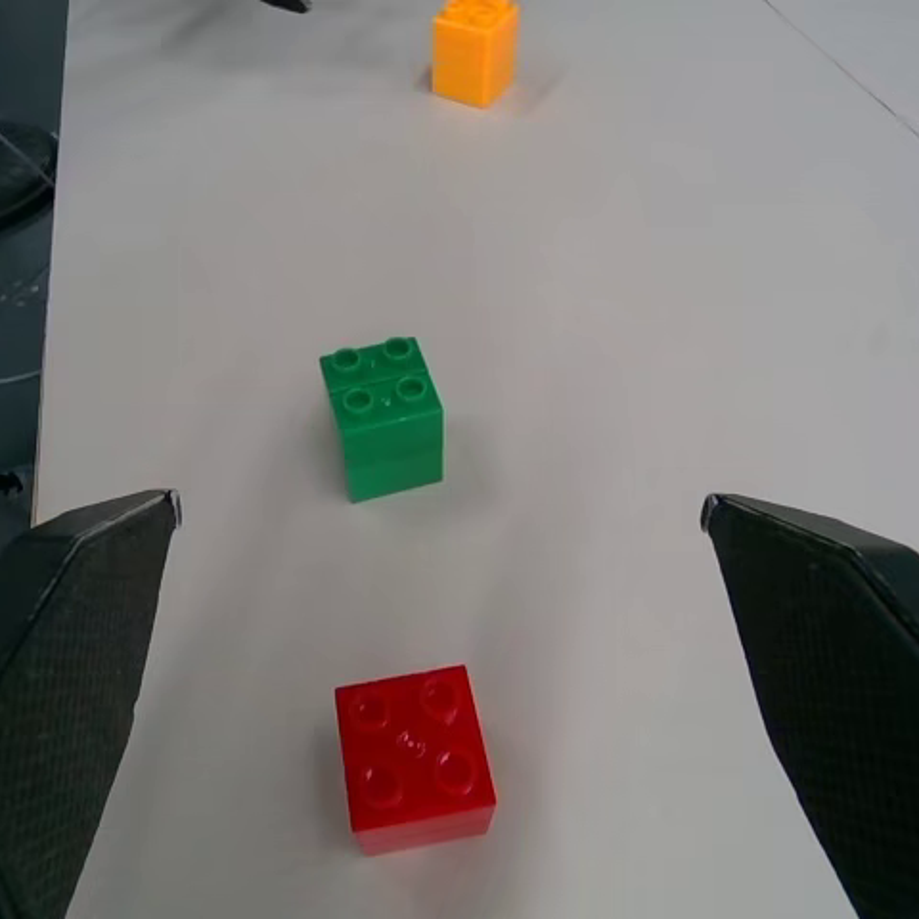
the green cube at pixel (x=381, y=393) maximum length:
4.5 cm
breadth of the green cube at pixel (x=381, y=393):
2.9 cm
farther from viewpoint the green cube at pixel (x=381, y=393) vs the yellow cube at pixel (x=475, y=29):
The yellow cube
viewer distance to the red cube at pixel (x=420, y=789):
15.4 cm
